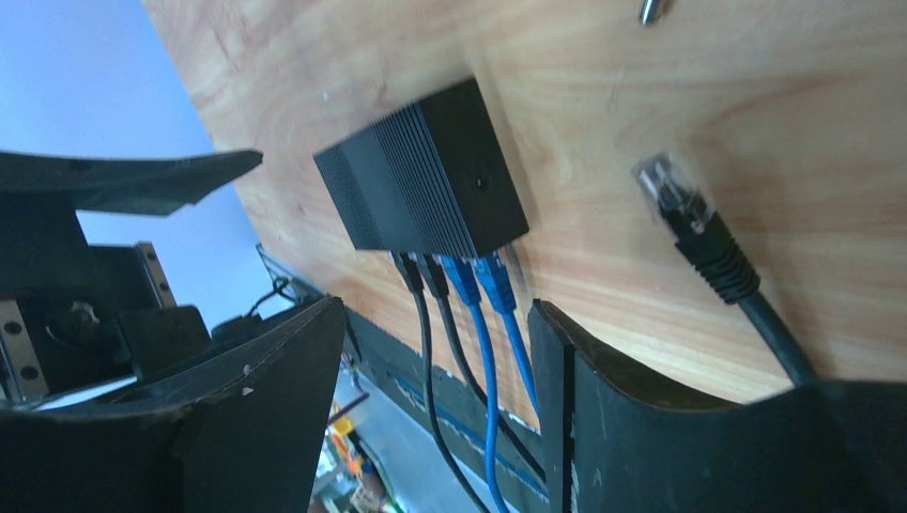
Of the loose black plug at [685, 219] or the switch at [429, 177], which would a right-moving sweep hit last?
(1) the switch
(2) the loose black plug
2
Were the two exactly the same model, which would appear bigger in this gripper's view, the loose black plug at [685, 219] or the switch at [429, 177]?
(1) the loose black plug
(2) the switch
1
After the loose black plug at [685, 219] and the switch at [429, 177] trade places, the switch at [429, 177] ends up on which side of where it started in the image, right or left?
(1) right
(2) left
1
